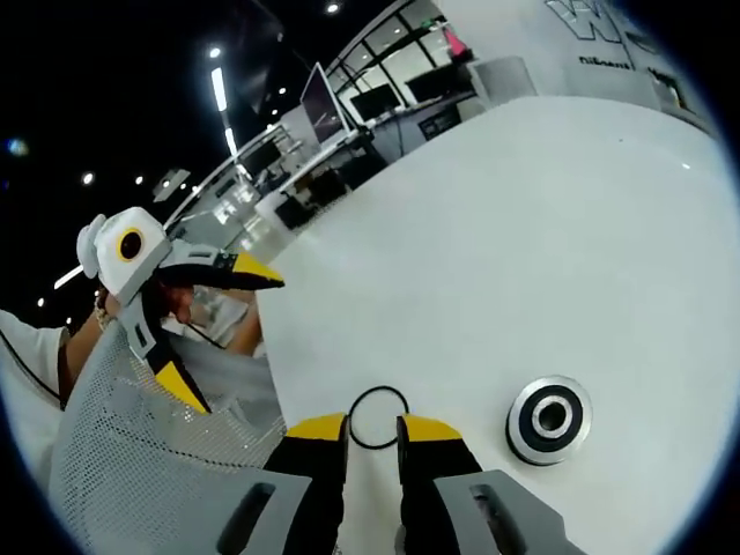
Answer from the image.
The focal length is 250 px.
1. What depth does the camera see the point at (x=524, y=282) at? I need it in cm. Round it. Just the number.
15
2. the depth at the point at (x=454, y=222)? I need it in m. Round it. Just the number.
0.24
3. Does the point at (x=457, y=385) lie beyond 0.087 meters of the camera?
yes
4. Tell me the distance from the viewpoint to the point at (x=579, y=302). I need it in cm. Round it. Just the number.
12
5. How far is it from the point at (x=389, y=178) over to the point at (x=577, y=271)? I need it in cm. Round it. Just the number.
42
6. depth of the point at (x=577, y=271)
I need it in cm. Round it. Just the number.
13
